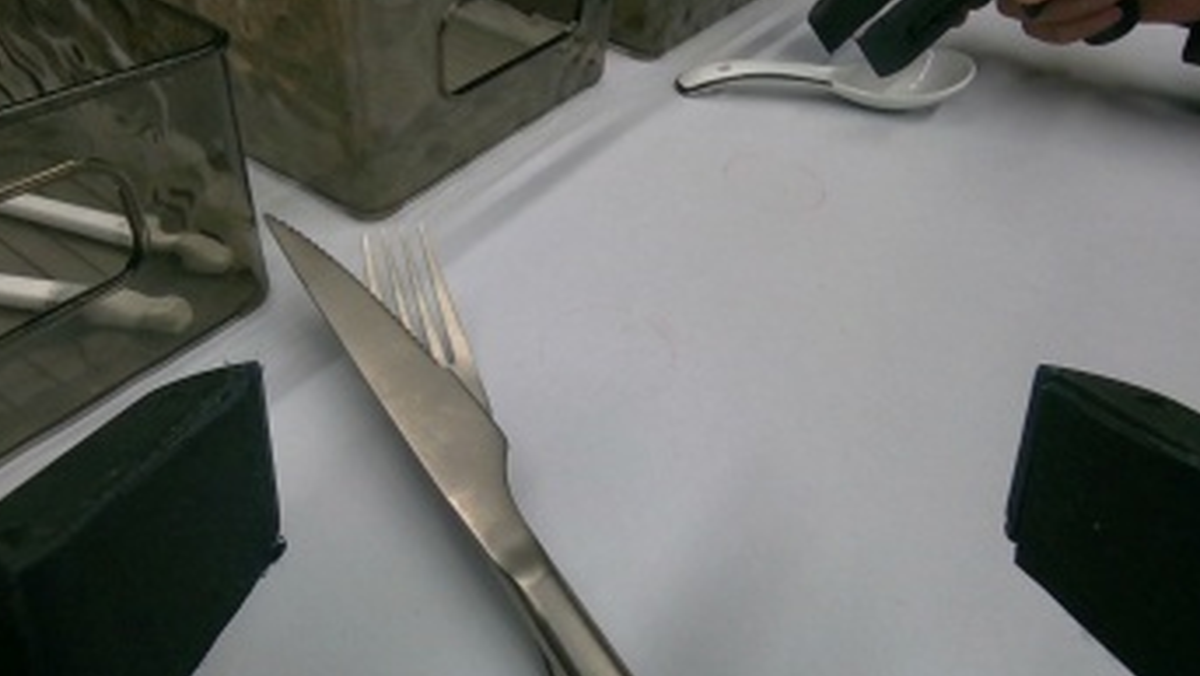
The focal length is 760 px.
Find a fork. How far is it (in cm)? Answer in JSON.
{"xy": [400, 274], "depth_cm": 23.5}
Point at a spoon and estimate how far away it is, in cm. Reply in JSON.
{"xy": [935, 75], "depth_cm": 36.5}
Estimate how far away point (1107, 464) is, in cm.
7.2
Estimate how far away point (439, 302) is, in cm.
22.0
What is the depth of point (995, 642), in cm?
17.1
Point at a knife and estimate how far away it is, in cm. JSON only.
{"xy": [446, 429], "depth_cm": 17.7}
